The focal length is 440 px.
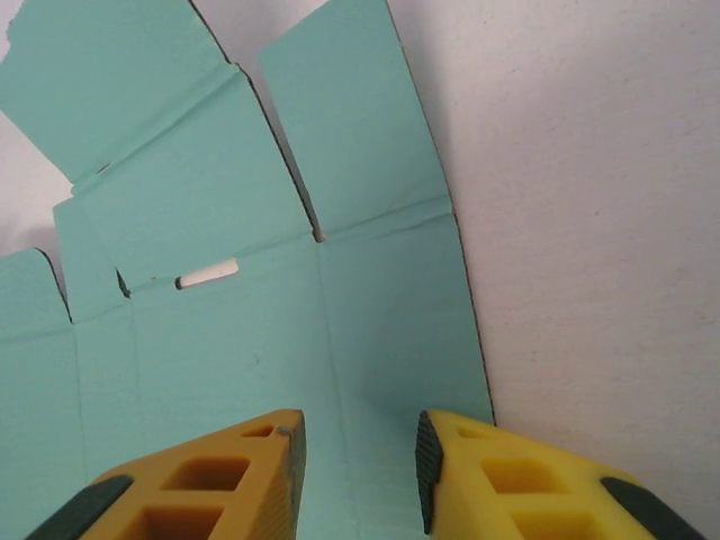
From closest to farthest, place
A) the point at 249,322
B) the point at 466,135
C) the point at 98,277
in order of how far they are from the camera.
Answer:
the point at 466,135, the point at 249,322, the point at 98,277

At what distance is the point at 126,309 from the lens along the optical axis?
0.18m

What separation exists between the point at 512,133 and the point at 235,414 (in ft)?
0.36

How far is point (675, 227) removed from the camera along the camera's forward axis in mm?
70

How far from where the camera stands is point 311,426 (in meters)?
0.12

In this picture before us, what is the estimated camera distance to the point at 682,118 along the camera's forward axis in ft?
0.23

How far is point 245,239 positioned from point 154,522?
86 mm

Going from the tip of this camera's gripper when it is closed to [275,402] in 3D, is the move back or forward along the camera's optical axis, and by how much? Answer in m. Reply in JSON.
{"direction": "forward", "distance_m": 0.032}

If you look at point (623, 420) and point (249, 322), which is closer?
point (623, 420)

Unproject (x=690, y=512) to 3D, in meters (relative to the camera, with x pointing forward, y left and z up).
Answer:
(0.069, -0.052, -0.039)

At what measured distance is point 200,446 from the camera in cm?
7.4

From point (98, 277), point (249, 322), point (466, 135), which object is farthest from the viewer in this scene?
point (98, 277)

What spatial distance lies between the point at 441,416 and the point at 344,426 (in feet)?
0.11

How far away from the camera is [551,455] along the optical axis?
70 mm

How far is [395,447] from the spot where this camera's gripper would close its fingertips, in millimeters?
13

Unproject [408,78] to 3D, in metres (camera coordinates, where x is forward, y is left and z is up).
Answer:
(0.098, -0.010, 0.043)

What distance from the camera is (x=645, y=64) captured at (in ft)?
0.24

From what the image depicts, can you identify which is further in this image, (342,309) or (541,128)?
(342,309)

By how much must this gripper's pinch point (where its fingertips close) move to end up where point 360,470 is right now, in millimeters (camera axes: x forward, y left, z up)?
(15, 1, -14)

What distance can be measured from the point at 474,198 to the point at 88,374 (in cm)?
19.3

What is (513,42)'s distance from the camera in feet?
0.28

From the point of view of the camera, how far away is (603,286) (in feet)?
0.25

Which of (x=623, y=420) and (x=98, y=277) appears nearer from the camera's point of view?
(x=623, y=420)

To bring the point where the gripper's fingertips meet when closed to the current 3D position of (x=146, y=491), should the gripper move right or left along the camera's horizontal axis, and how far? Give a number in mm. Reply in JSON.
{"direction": "left", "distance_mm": 31}

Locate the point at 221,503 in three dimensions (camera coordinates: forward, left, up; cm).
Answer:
(5.9, 1.9, -3.2)

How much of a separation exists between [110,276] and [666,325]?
194mm
